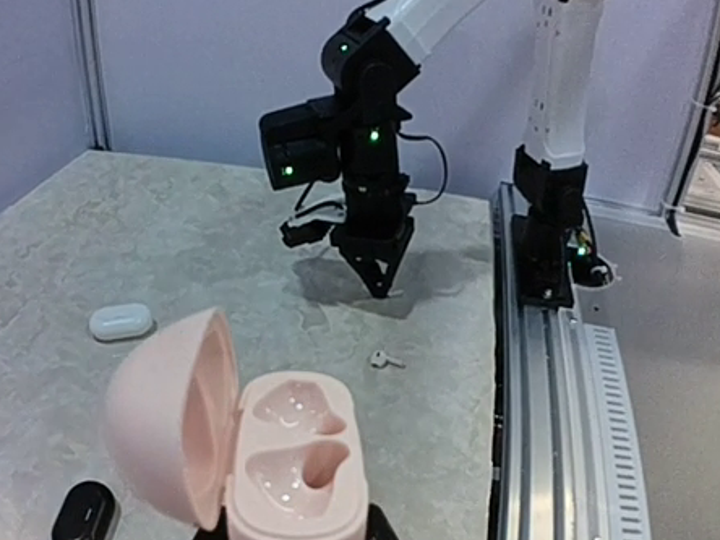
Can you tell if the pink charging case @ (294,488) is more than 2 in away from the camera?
Yes.
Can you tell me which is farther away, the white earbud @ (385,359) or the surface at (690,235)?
The surface at (690,235).
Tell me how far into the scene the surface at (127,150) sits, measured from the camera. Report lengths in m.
0.975 m.
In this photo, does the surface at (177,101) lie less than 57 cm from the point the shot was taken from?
No.
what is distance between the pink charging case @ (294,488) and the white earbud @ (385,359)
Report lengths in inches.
18.1 in.
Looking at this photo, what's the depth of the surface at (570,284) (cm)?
64.5 cm.
